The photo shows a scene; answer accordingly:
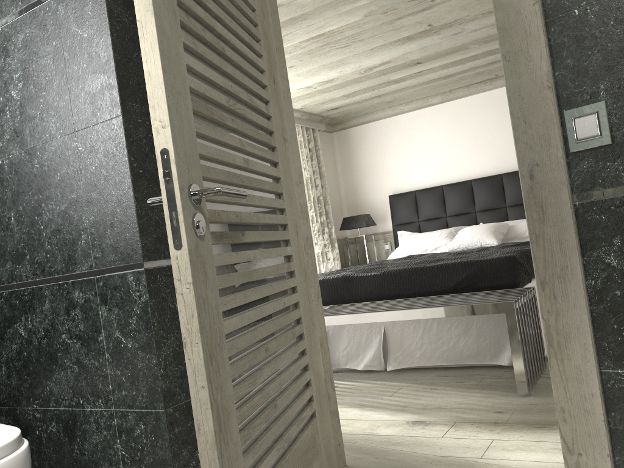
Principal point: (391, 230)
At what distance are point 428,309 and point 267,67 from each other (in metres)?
1.79

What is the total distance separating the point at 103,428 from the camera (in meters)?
2.12

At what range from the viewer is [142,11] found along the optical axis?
1401mm

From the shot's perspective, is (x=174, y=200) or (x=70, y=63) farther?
(x=70, y=63)

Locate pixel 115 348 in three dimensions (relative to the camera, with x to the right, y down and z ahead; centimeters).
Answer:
(-107, 46, 206)

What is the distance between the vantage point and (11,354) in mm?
2387

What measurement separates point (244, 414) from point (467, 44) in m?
4.47

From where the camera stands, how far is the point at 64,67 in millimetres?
2111

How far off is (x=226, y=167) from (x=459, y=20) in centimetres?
340

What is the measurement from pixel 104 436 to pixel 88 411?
13cm

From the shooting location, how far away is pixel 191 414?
2056mm

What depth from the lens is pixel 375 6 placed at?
13.3ft

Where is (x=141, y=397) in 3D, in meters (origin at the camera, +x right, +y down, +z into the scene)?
(-0.94, 0.63, 2.01)

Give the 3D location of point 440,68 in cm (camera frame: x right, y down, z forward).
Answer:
(53, -176, 581)

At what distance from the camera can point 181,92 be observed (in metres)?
1.48

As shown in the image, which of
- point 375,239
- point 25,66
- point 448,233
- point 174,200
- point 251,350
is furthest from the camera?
point 375,239

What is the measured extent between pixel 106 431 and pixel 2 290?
860 mm

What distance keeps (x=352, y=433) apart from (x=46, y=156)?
2003mm

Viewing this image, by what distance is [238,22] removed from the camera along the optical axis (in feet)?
6.77

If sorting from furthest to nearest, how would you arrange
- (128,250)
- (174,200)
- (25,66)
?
(25,66) → (128,250) → (174,200)

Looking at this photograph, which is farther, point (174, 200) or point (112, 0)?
point (112, 0)

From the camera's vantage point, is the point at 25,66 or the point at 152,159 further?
the point at 25,66

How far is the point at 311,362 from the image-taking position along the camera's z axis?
2276 mm
